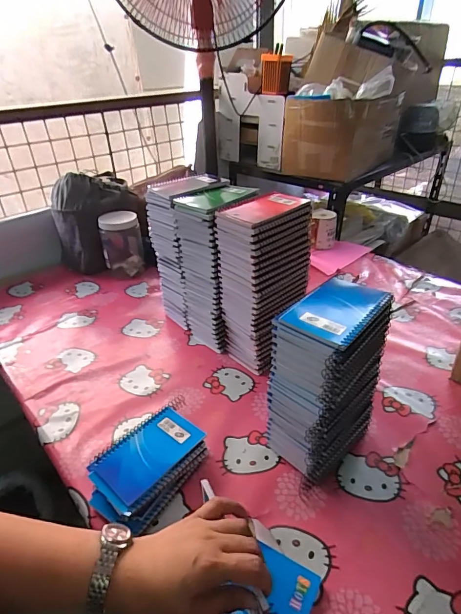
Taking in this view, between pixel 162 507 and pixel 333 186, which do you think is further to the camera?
pixel 333 186

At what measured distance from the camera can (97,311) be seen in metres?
0.877

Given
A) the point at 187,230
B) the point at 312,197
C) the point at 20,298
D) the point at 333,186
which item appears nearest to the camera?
the point at 187,230

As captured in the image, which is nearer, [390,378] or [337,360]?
[337,360]

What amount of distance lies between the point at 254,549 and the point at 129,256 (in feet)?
2.673

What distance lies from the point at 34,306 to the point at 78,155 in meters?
0.460

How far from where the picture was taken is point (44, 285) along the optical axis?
3.276ft

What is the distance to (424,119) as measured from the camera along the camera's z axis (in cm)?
140.2

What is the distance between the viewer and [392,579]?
40.9 centimetres

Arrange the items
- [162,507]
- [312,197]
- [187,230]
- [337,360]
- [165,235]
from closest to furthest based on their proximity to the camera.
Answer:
[337,360] < [162,507] < [187,230] < [165,235] < [312,197]

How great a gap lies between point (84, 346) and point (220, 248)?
1.212ft

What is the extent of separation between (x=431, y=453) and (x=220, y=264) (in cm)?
41.7

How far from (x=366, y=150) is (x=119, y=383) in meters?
0.934

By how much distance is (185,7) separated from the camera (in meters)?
0.800

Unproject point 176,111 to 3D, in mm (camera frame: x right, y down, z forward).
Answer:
(-177, -639, 1248)

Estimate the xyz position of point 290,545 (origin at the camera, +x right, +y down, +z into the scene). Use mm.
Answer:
(70, 276, 442)

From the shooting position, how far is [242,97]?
4.145ft

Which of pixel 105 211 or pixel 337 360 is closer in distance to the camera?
pixel 337 360

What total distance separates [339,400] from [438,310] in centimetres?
51.8

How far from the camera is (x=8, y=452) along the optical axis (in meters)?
1.080

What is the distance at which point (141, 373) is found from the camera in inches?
27.62

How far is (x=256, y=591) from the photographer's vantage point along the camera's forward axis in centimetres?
32.4

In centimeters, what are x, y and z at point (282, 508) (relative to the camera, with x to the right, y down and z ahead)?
(6.5, 25.3, 48.0)
